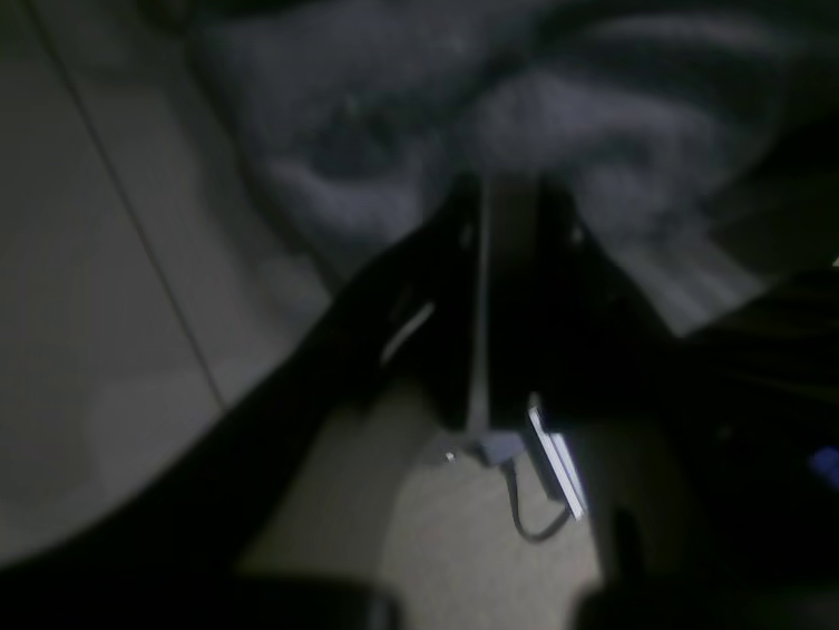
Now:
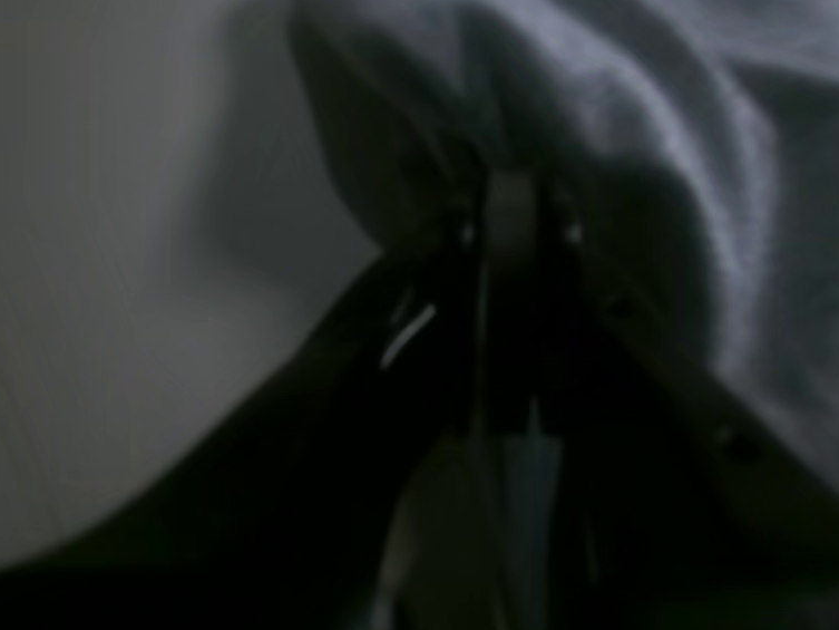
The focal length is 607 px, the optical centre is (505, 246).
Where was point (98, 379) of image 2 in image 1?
out of view
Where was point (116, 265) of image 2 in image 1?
out of view
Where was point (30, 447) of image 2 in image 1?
out of view
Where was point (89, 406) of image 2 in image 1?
out of view
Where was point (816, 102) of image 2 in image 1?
out of view
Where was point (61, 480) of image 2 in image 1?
out of view
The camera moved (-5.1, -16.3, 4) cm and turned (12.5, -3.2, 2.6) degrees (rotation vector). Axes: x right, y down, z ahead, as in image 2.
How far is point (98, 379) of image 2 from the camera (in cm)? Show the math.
In image 1: out of view, so can't triangulate
Depth: about 12.4 cm
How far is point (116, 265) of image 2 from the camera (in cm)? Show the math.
In image 1: out of view, so can't triangulate
Depth: about 12.8 cm
